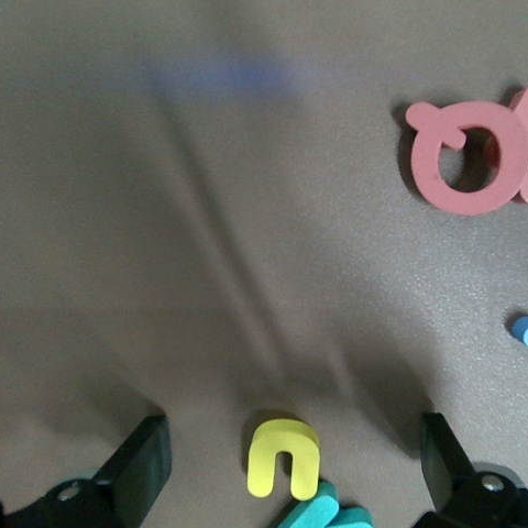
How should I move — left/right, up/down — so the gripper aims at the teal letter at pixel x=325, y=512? Right 1.1 cm, then down 1.9 cm.
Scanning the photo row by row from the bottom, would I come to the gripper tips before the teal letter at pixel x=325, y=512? No.
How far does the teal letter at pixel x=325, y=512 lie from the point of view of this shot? About 14.1 cm.
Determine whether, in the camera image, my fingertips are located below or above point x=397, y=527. Above.
